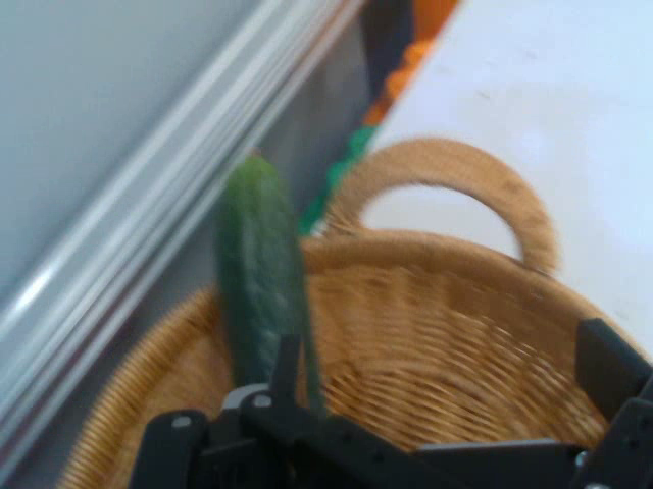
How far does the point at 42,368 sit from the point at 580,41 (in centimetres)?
46.6

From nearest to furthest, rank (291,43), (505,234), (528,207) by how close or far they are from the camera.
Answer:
(528,207) → (505,234) → (291,43)

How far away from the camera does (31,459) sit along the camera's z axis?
1.559ft

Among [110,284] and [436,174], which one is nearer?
[436,174]

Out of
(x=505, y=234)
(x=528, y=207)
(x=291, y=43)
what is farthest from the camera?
(x=291, y=43)

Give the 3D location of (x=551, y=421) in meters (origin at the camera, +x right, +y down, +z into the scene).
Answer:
(0.105, 0.083, 0.290)

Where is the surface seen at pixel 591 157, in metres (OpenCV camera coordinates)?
(0.176, -0.058, 0.416)

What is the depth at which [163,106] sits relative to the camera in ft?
1.82

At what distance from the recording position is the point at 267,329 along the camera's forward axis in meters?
0.25

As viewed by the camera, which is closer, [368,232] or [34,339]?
[368,232]

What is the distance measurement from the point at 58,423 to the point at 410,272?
1.079 feet

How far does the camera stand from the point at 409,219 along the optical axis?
0.41m

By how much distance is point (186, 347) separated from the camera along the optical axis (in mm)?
300

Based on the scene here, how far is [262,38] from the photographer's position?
0.57m

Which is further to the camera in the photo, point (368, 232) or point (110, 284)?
point (110, 284)

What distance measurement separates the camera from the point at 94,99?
497 millimetres

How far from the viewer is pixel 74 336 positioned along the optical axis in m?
0.47

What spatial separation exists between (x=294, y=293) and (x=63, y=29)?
31.2 cm

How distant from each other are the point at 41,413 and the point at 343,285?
11.15 inches

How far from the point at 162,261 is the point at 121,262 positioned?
0.04m

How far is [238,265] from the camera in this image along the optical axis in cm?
26.0

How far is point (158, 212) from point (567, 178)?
12.29 inches

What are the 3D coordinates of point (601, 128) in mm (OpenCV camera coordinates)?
(188, -79, 427)
